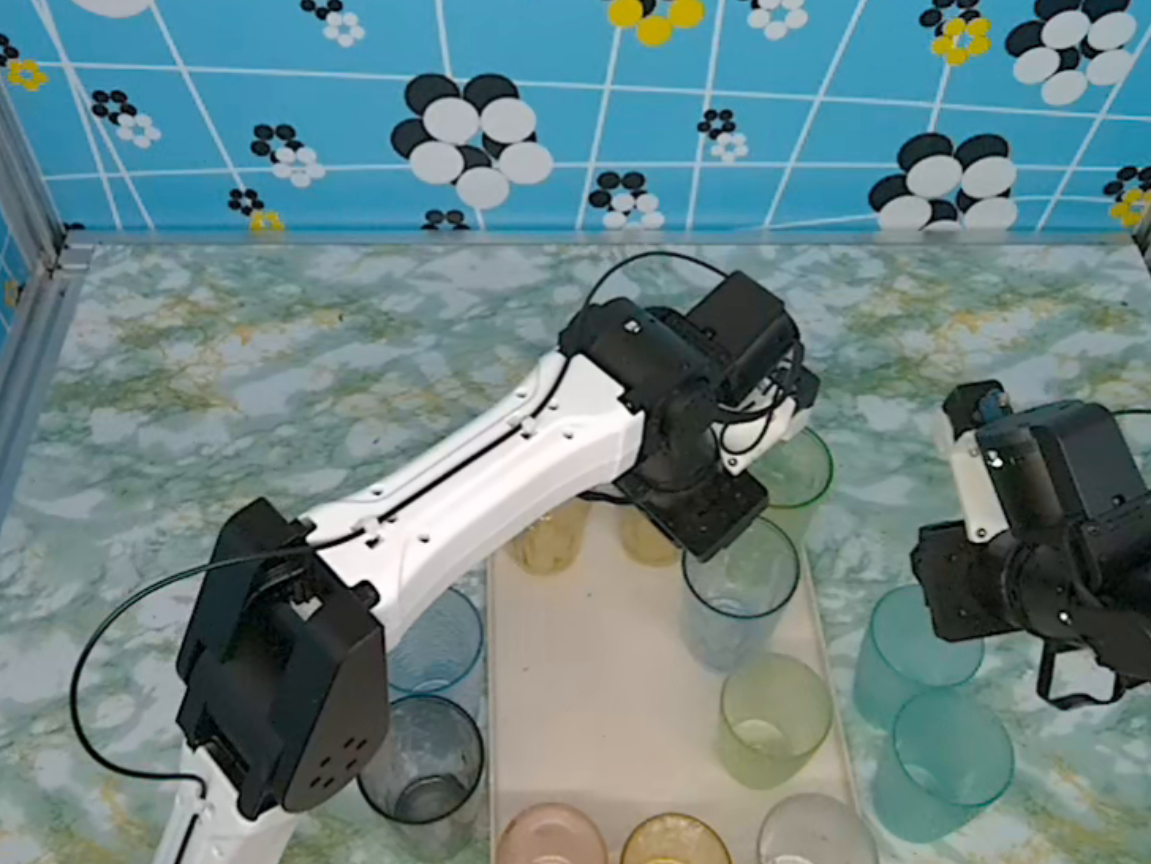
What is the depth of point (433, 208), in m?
1.25
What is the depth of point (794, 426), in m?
0.79
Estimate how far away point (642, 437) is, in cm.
61.0
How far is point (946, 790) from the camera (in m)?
0.86
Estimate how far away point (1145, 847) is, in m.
0.84
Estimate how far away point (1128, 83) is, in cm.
112.3
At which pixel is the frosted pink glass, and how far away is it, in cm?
(552, 860), 83.1 cm
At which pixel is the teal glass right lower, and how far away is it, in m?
(950, 757), 0.828 m
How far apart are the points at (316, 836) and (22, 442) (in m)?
0.48
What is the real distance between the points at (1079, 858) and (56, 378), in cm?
96.1
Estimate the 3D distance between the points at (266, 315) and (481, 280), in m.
0.22
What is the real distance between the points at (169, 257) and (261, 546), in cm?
76.3
